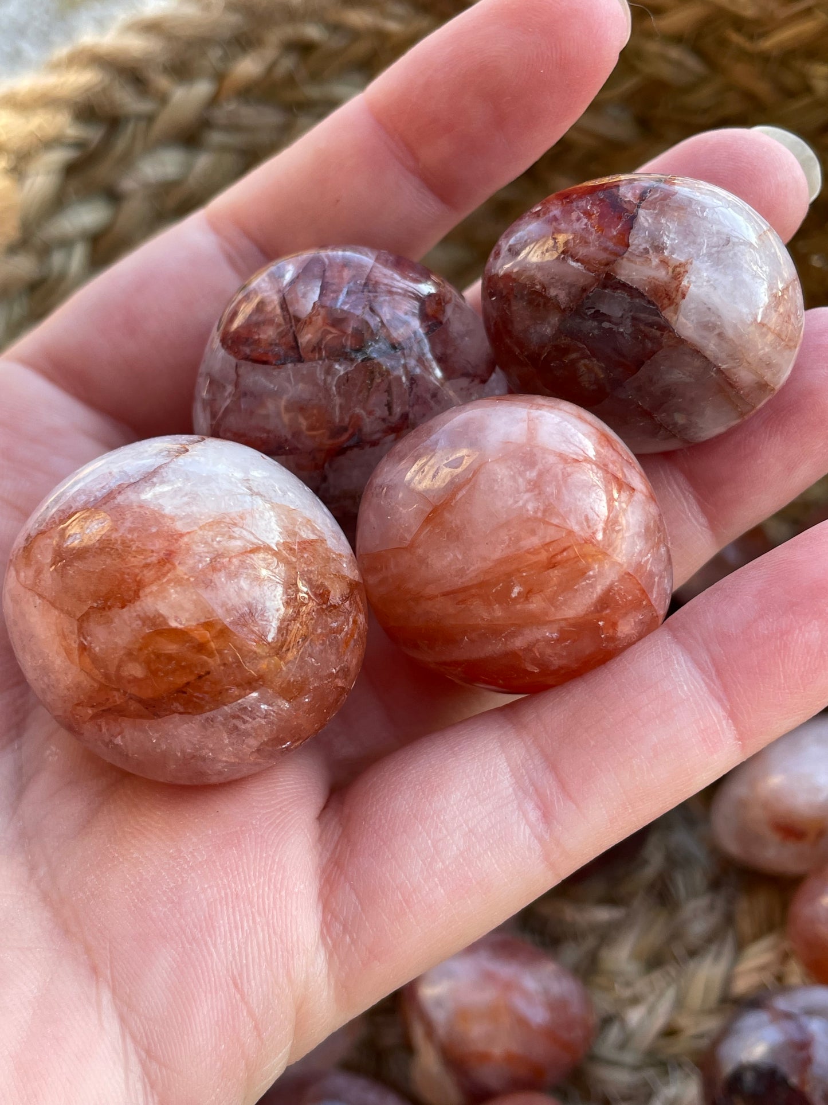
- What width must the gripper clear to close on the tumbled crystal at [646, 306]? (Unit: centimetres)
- 3.5 cm.
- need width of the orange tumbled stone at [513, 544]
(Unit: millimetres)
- 32 mm.
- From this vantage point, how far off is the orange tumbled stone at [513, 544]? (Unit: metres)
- 0.154 m.
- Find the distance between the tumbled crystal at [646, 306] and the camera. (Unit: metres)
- 0.165 m.
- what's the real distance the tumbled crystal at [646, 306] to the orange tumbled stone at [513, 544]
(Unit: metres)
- 0.031 m.
